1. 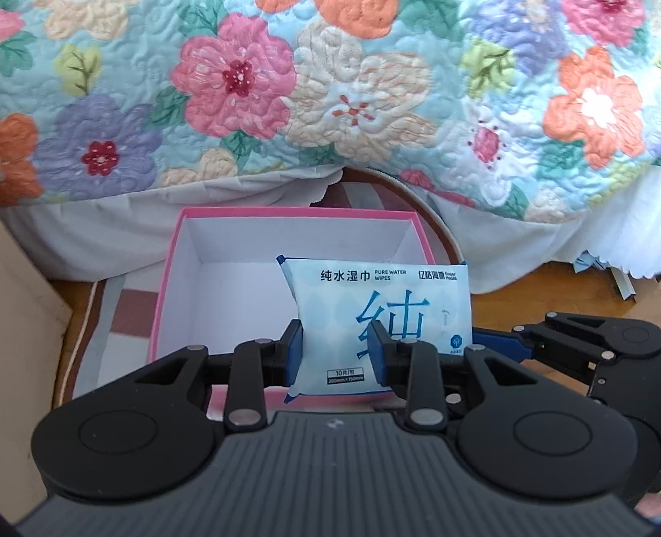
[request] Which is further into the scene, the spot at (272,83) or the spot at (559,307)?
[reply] the spot at (559,307)
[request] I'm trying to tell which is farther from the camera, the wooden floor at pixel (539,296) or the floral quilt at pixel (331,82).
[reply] the wooden floor
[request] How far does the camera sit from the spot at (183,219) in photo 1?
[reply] roughly 332 millimeters
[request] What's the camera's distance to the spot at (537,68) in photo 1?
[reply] roughly 219 millimeters
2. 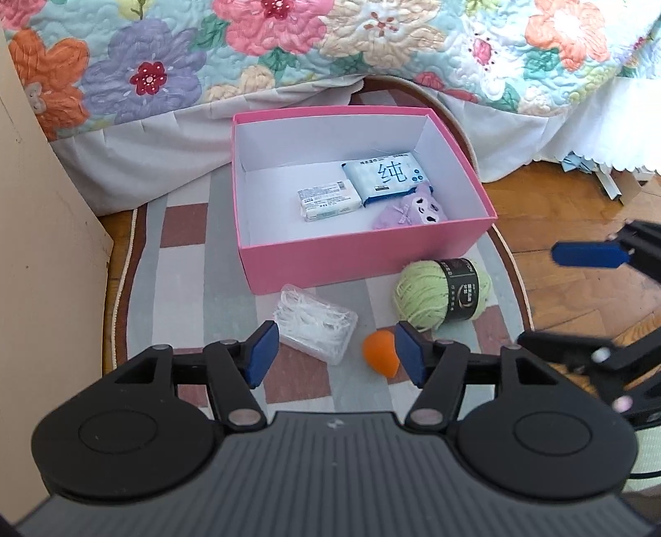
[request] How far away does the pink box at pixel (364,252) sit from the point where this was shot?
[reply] roughly 320 millimeters
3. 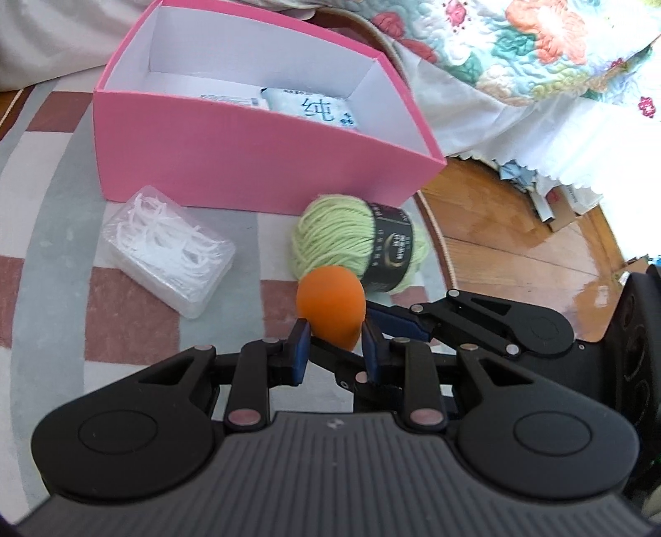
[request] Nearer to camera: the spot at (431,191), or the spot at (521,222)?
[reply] the spot at (431,191)
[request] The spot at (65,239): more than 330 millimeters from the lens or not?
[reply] no
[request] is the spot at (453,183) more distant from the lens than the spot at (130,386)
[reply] yes
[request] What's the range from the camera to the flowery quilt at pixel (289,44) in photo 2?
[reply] roughly 334 millimeters
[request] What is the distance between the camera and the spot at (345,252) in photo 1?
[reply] roughly 426 millimeters
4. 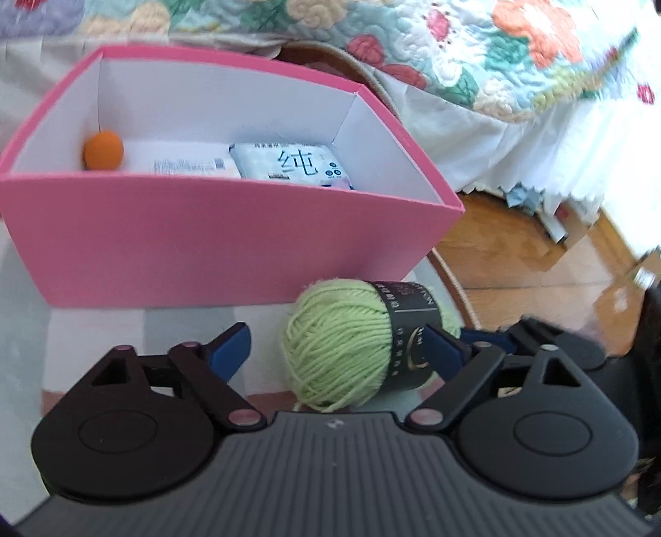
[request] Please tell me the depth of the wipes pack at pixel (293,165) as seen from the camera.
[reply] roughly 309 millimeters
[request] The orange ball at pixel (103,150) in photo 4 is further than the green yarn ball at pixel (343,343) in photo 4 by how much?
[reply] roughly 52 millimeters
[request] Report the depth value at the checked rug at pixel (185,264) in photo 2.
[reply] roughly 367 millimeters
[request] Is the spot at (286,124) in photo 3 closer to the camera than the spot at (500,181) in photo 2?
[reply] yes
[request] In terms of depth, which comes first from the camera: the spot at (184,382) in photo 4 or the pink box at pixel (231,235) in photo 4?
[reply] the spot at (184,382) in photo 4
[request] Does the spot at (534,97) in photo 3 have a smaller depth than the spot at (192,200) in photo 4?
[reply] no
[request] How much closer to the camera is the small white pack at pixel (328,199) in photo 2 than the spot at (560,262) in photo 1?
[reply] 111 millimeters
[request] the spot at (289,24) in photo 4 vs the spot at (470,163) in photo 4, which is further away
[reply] the spot at (470,163) in photo 4
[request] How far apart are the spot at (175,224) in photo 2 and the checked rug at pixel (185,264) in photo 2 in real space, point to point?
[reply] roughly 68 millimeters
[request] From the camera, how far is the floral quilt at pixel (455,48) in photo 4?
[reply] roughly 283 millimeters
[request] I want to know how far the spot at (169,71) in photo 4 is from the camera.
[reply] roughly 218 millimeters
